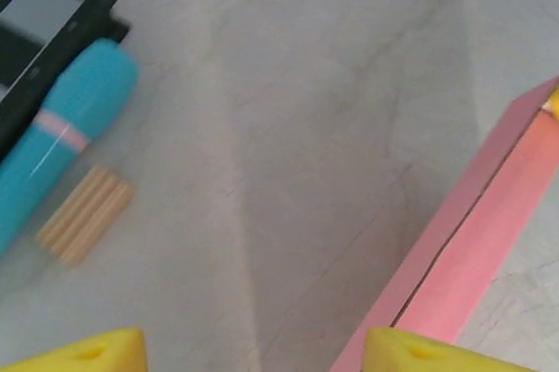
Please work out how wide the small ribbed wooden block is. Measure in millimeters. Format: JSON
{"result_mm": 31}
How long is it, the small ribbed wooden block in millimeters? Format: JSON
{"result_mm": 62}
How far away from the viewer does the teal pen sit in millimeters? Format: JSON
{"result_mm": 291}
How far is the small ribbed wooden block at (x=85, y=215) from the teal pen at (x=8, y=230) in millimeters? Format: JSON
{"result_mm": 45}
